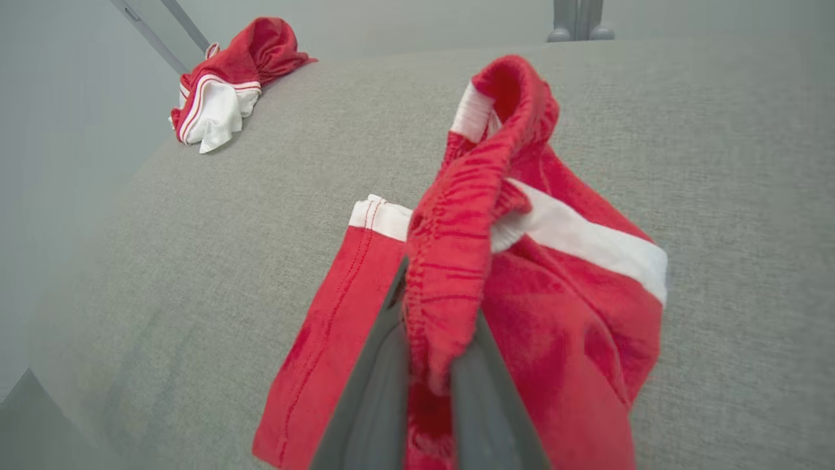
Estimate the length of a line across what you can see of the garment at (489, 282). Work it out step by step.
Real size ≈ 17.4 cm
Edge pixels: (339, 250), (660, 319)
Apparent size = √((660 - 339)² + (319 - 250)²) = 328 px
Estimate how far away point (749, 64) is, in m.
0.223
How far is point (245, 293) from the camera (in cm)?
24.0
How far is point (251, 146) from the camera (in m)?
0.350
